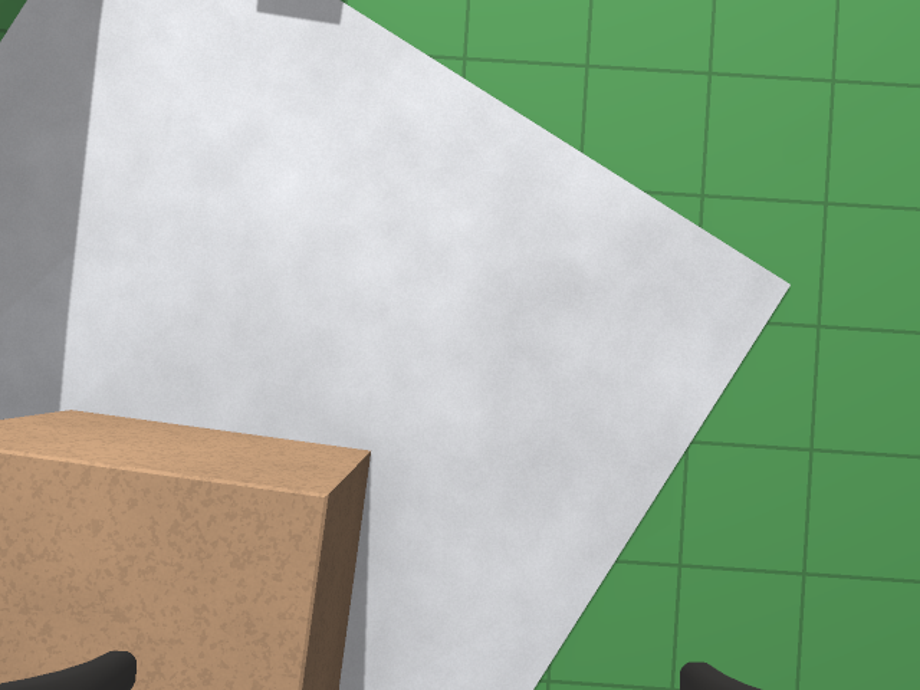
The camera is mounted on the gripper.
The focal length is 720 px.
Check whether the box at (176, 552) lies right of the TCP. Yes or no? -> No.
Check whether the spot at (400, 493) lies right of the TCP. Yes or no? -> No.
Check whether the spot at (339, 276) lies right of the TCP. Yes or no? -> No.
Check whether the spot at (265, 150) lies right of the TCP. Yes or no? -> No.
